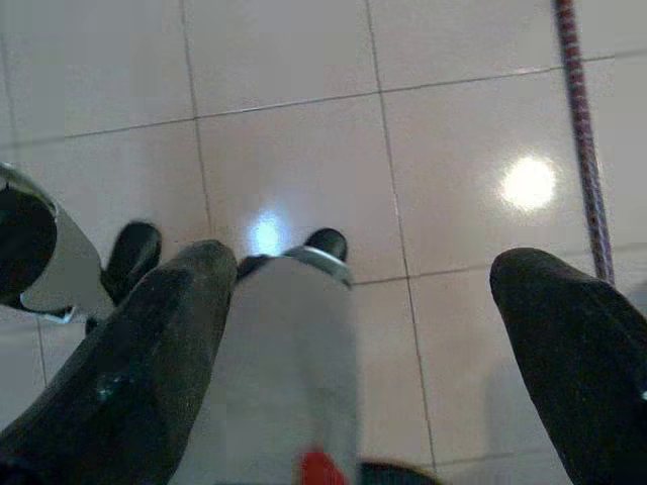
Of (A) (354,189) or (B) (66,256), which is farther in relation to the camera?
(A) (354,189)

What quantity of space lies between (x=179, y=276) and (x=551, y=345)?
0.069 m

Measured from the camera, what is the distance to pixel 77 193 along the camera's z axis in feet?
2.106

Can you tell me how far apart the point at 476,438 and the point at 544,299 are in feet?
2.130

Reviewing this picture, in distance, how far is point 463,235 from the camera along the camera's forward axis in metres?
0.621

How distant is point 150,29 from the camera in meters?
0.633

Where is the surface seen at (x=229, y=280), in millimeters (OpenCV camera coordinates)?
(-22, 10, 99)

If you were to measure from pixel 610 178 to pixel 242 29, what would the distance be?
605 millimetres

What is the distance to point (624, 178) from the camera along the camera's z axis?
60.9cm

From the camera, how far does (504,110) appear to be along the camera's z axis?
0.612m

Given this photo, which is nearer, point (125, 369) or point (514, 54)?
point (125, 369)

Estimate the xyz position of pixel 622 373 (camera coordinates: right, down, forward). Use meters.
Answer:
(0.044, 0.020, 0.059)

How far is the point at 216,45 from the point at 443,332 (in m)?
0.565

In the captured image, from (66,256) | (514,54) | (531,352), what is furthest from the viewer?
(514,54)

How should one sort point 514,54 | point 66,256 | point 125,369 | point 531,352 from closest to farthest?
point 125,369 → point 531,352 → point 66,256 → point 514,54

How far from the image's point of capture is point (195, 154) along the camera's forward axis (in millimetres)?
633

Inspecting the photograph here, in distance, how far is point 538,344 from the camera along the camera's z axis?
78 mm

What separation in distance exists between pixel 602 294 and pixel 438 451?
654 mm

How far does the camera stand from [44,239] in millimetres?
310

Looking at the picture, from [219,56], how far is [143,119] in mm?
156

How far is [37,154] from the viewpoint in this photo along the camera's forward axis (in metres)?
0.641

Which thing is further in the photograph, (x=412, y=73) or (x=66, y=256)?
(x=412, y=73)

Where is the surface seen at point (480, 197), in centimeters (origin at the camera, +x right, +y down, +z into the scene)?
(24.4, -6.1, 61.9)
